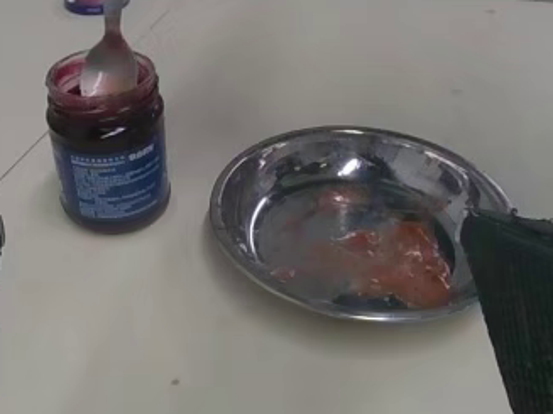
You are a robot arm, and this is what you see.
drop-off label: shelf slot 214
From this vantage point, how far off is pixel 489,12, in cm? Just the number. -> 58.0
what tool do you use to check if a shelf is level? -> a spirit level
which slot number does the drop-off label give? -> slot 214
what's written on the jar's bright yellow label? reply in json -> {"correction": "the jar's label is blue, not yellow", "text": "too blurry to read"}
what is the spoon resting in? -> the open glass jar
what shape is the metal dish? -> it's round and shallow with a wide rim.
